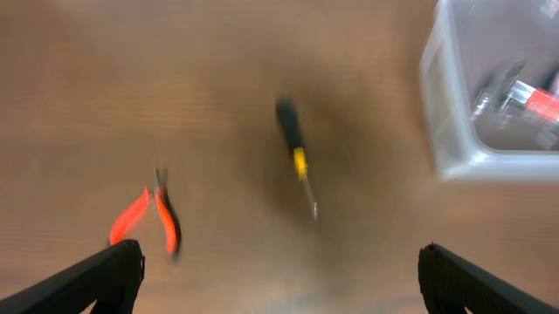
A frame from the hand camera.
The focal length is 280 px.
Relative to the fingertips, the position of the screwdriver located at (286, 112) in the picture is higher.
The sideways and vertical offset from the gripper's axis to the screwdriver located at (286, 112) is 0.5 centimetres to the right and 3.8 centimetres down.
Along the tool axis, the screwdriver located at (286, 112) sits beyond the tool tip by 28.7 centimetres.
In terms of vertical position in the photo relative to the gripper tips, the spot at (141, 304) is further down.
